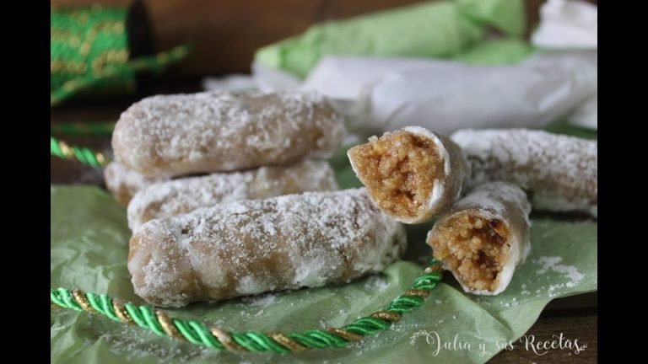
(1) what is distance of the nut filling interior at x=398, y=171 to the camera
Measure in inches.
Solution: 11.6 inches
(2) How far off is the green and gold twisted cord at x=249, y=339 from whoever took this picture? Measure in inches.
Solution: 10.6 inches
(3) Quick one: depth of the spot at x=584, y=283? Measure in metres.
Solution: 0.309 metres
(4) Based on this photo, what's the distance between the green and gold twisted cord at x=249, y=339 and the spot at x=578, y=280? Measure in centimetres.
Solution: 11.6 centimetres
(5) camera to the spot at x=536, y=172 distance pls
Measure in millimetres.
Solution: 354 millimetres
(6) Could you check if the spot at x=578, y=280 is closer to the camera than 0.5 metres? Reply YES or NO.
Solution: YES
